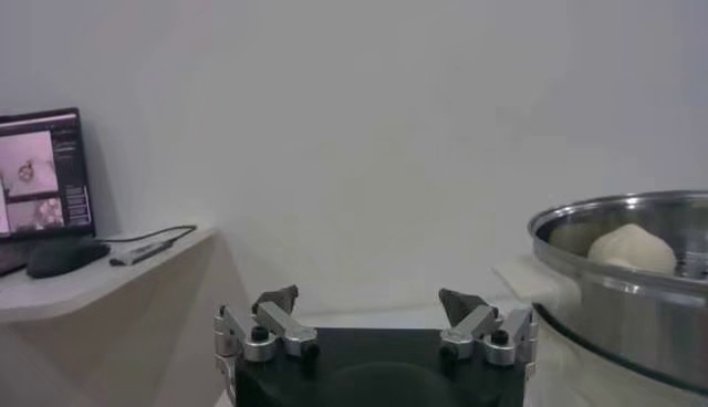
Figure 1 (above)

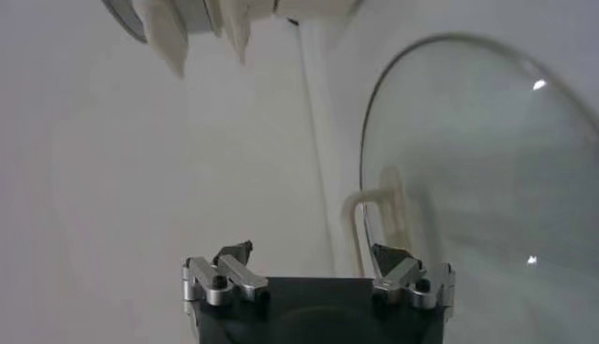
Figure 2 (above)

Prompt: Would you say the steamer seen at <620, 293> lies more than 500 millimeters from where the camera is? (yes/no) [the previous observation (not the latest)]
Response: no

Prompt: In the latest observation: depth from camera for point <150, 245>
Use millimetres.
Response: 585

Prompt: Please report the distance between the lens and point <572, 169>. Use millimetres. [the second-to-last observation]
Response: 646

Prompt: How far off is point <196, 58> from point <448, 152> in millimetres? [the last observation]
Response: 534

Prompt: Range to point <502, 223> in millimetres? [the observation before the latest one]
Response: 671

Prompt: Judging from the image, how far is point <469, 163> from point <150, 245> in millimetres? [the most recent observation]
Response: 573

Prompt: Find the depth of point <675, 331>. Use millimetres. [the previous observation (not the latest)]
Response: 226

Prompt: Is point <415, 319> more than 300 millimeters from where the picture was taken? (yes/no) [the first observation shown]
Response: yes

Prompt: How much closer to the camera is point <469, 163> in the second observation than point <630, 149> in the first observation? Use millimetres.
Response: 435

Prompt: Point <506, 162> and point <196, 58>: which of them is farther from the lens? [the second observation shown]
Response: point <196, 58>

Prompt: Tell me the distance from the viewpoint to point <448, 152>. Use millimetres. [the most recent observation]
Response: 213

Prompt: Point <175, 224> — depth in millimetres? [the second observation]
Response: 589

